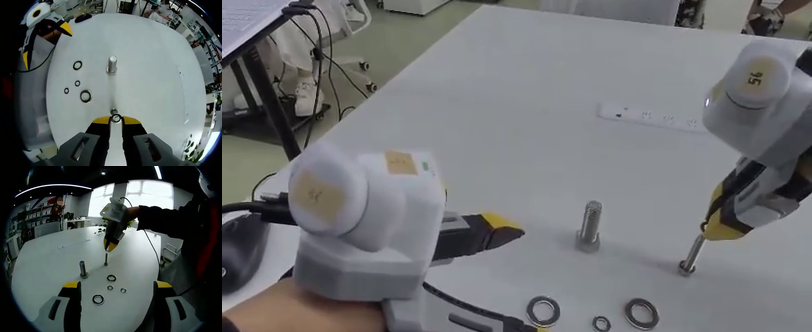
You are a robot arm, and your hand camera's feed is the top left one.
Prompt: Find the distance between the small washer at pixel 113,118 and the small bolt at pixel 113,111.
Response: 6.9 cm

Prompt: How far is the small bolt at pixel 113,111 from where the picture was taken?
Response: 19.1 cm

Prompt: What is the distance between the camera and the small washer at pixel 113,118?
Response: 12.2 cm

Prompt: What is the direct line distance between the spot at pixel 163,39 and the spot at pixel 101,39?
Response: 34.7 cm

